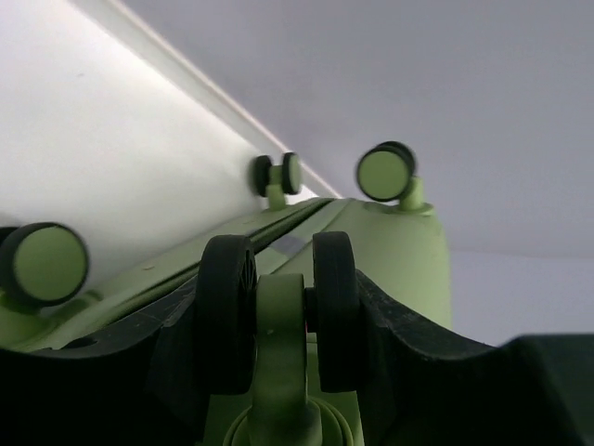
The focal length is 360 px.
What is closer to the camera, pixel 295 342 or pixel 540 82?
pixel 295 342

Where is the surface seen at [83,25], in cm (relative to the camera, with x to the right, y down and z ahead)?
(-17.1, -16.0, 28.8)

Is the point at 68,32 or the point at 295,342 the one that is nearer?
the point at 295,342

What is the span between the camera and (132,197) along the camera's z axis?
1.061 ft

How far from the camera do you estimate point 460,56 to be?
32.9 centimetres

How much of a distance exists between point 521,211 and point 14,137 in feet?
2.299

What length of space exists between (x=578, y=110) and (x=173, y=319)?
0.444m

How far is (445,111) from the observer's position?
1.342 ft

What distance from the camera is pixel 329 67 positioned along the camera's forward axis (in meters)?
0.379

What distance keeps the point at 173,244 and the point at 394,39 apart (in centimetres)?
28.6

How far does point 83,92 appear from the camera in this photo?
0.287 m

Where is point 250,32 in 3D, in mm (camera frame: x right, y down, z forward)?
(-46, -190, 355)

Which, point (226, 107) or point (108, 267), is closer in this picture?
point (108, 267)

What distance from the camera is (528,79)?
33.9 centimetres

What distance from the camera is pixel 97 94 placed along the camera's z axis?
297 millimetres

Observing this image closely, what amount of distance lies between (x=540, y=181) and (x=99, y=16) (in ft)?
1.874

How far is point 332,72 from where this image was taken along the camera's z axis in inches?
15.13

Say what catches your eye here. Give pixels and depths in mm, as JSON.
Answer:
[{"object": "twin black caster wheel", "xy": [278, 311], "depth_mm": 108}]
